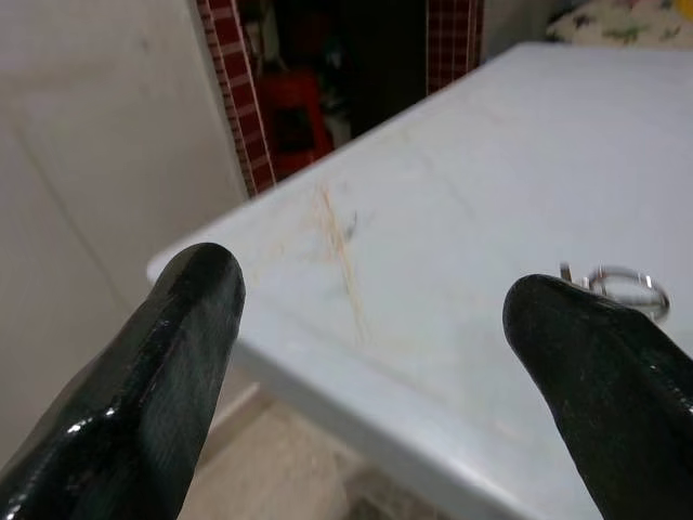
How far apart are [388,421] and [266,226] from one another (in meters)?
0.213

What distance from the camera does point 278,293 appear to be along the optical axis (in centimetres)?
29.6

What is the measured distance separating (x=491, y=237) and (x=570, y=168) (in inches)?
5.27

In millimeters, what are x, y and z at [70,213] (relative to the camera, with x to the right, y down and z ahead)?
(-412, -66, 655)

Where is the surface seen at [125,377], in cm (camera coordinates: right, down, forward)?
(-3.0, 1.6, 5.9)

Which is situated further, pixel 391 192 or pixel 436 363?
pixel 391 192

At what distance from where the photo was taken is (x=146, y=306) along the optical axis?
0.244 feet

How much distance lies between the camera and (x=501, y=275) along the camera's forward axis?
0.917 ft

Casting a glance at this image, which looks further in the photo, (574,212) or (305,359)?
(574,212)

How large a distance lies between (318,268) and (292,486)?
0.772 m

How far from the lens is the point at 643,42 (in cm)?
113.9

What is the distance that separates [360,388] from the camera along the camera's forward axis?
0.223 meters

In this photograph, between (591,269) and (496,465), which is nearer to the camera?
(496,465)

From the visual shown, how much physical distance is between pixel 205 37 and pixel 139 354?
77.2 centimetres

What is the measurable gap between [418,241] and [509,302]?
0.219 metres

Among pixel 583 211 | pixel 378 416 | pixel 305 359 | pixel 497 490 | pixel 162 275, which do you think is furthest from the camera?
pixel 583 211

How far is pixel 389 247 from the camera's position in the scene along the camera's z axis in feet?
1.061

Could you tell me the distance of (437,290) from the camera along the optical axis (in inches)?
10.89

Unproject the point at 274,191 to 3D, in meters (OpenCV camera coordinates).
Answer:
(-0.072, -0.065, 0.429)

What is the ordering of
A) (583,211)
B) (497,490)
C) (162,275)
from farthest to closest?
(583,211), (497,490), (162,275)

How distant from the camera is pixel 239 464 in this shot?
3.187ft

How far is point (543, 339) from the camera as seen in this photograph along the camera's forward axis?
92 mm

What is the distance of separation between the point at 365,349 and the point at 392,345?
0.59 inches
